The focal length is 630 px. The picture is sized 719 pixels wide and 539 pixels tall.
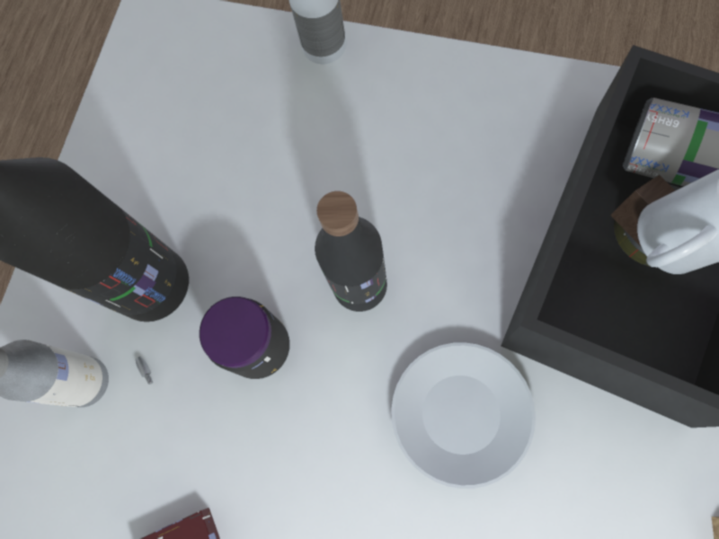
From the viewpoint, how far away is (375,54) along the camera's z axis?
0.759 metres

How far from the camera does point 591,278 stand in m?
0.664

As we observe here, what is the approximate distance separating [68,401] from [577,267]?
54.0 cm

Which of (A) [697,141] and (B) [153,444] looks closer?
(A) [697,141]

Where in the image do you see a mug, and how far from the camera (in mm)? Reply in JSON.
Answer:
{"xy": [683, 225], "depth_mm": 518}

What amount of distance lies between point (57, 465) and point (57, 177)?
34.8 cm

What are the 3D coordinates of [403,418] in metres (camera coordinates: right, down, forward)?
(0.044, 0.149, 0.626)

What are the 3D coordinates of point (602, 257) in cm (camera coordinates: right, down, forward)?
(26.0, -1.3, 66.9)

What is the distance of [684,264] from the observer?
54.5 cm

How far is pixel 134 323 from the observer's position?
691mm

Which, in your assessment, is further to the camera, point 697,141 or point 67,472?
point 67,472

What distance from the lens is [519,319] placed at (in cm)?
57.6

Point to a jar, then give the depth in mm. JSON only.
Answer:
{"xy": [244, 338], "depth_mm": 575}

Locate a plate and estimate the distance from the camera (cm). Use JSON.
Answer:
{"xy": [463, 415], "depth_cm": 63.5}

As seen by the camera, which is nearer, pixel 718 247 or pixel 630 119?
pixel 718 247

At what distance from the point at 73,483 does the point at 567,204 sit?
0.571m

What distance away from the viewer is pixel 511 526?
1.996 feet

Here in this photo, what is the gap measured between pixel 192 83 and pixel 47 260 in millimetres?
372

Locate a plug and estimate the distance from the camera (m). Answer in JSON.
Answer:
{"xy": [144, 369], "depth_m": 0.666}

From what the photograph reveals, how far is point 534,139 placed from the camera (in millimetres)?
714

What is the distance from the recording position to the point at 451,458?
62.2 centimetres
